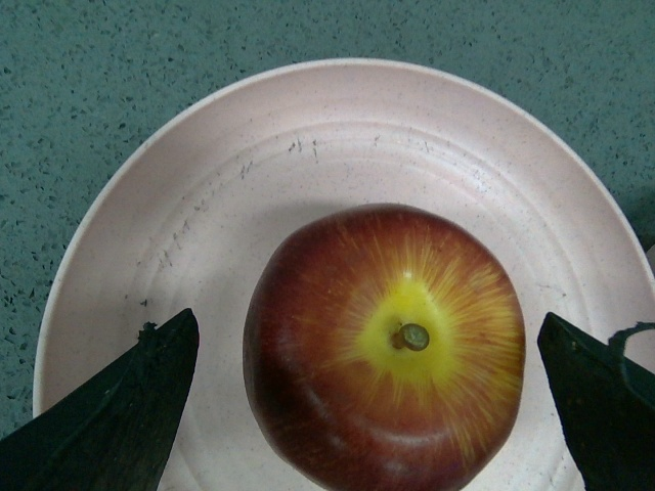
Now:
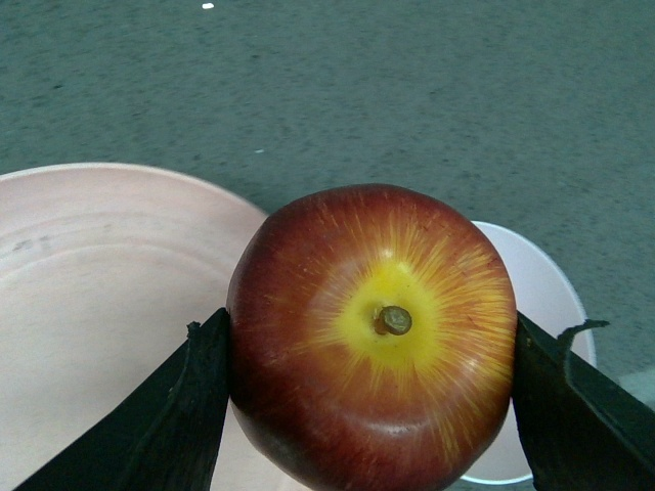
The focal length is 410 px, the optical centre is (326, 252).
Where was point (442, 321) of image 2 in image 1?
moved
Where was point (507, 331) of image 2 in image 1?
on the gripper
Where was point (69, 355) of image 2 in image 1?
hidden
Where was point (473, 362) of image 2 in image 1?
moved
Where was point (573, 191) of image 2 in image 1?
out of view
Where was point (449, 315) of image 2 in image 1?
moved
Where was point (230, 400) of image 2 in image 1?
on the gripper
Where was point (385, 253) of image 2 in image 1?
moved
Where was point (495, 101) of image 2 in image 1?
out of view
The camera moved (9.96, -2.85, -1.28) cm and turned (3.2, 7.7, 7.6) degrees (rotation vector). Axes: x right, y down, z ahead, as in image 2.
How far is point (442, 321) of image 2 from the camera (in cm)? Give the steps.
Match in image 1: it moved, so can't triangulate
Depth ≈ 8.6 cm
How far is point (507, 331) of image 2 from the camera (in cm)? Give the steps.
Match in image 1: it moves with the camera, so can't triangulate
Depth ≈ 8.9 cm
